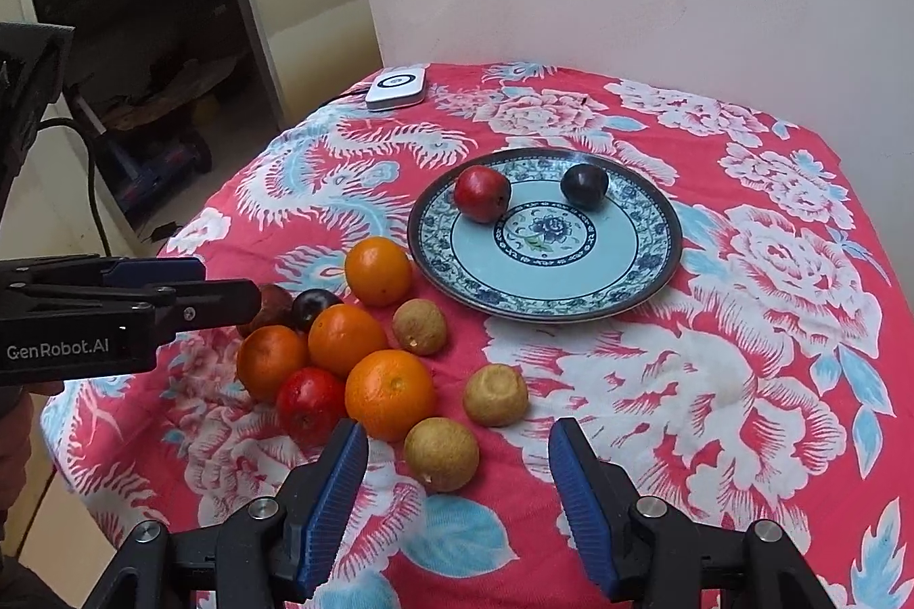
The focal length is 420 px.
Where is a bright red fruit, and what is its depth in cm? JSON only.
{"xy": [310, 407], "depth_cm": 14.5}
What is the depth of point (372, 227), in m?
0.249
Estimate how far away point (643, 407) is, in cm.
15.3
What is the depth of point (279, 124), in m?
1.393
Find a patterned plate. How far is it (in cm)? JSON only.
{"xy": [551, 260], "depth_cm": 20.7}
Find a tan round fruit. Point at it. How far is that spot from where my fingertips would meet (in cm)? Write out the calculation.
Where the fingertips would meet: at (464, 435), depth ≈ 12.9 cm
Tan round fruit: at (442, 456), depth ≈ 13.1 cm
Ahead = object depth - fingertip depth = 13.1 - 12.9 = 0.2 cm
Right of the fingertips ≈ -0.7 cm
Down from the fingertips ≈ 0.8 cm
Total distance = sqrt(ahead^2 + right^2 + down^2) = sqrt(0.2^2 + (-0.7)^2 + 0.8^2) = 1.1 cm
